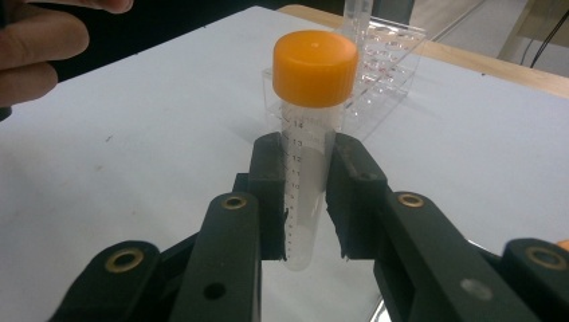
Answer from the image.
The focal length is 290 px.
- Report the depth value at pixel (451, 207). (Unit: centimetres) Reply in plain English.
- Estimated at 22.9 cm.
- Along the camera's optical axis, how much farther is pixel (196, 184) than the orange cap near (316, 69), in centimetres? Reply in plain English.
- 18.7 cm, approximately.
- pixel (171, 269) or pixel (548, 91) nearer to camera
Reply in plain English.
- That's pixel (171, 269).
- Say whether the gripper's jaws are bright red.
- No, the gripper's jaws are dark.
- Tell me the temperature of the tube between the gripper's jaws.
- I can't tell the tube's temperature from a photo.
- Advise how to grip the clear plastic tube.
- Gently, keeping it upright.
